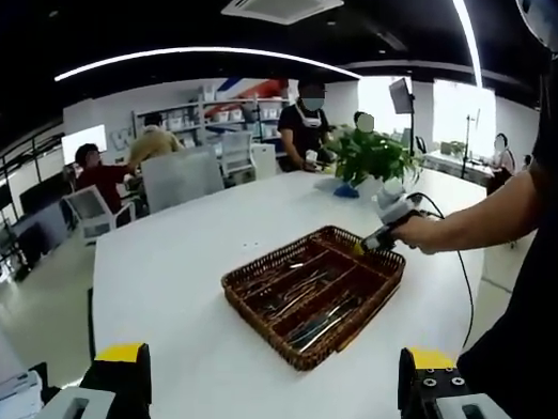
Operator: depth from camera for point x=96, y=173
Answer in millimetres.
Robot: 1429 mm
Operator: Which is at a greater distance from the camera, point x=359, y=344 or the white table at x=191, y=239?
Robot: The white table at x=191, y=239
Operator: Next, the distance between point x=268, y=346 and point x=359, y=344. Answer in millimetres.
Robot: 157 mm
